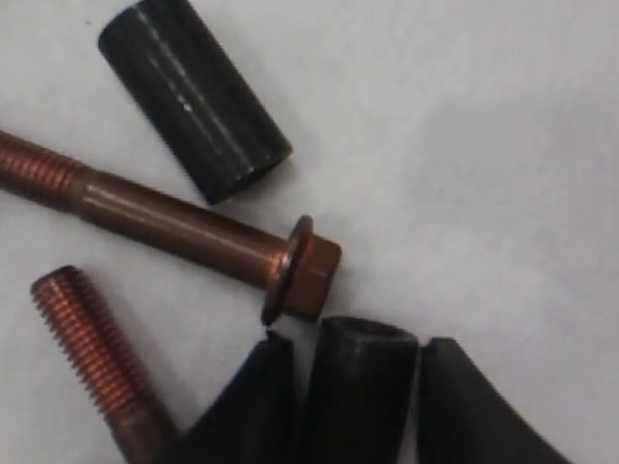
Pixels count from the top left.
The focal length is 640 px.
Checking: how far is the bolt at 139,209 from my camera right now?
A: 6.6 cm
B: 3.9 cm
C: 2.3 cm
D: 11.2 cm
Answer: D: 11.2 cm
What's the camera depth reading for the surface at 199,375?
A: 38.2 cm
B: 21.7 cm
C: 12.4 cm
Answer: C: 12.4 cm
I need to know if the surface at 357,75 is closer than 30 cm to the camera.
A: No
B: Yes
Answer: B: Yes
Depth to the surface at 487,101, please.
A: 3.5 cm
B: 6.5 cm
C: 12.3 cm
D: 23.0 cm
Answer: C: 12.3 cm
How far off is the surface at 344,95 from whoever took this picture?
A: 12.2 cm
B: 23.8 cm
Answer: A: 12.2 cm
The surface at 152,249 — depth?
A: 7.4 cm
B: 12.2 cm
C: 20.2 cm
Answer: B: 12.2 cm
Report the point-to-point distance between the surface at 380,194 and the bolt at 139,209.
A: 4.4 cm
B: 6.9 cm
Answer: A: 4.4 cm
